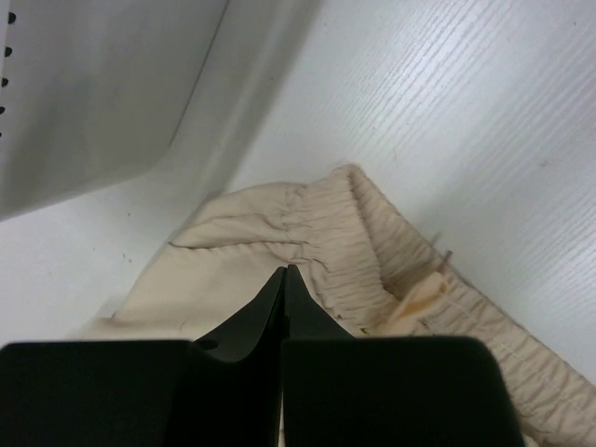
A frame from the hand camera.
Input: Tell me how far into the scene the waistband at column 326, row 224 sits, measured from the camera.
Output: The waistband at column 326, row 224 is at a depth of 235 mm.
Input: Given the surface at column 246, row 39 and the surface at column 195, row 220, return the one farther from the camera.
Output: Of the surface at column 246, row 39 and the surface at column 195, row 220, the camera is farther from the surface at column 195, row 220.
Input: Estimate the camera's range to the surface at column 209, row 127.
Output: Looking through the camera, the surface at column 209, row 127 is about 259 mm away.
